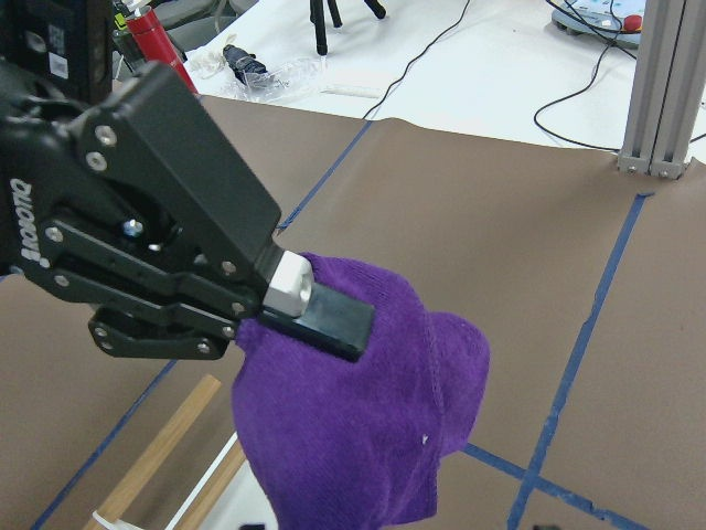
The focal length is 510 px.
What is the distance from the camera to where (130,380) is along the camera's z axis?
601mm

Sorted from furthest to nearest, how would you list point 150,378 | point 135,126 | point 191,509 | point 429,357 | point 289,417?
point 150,378, point 191,509, point 429,357, point 289,417, point 135,126

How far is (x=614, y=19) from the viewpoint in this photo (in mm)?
929

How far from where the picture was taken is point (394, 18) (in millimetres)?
1227

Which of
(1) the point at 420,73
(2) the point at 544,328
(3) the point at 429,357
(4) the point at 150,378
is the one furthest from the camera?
(1) the point at 420,73

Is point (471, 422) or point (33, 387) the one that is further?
point (33, 387)

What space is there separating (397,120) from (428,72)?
1.052 feet

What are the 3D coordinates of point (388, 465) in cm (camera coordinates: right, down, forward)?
(1.1, 6.6, 16.6)

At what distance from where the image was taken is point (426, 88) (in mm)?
1006

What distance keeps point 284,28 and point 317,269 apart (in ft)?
4.385

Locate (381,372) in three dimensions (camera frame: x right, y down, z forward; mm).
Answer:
(9, 36, 169)

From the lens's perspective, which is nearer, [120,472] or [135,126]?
[135,126]

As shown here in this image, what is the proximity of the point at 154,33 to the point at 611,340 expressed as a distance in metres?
1.106

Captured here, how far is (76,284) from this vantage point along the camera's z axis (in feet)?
0.535

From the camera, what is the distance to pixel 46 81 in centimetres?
15.7

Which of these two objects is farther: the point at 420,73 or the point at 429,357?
the point at 420,73

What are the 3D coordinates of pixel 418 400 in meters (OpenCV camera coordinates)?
(0.023, 0.048, 0.180)

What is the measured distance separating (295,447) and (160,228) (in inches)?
3.01

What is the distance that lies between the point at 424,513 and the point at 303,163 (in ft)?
2.106

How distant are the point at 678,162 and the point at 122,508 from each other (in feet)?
2.029

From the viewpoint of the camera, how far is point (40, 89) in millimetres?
148

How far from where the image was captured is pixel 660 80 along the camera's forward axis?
0.491m

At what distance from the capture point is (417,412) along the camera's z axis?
0.178 m
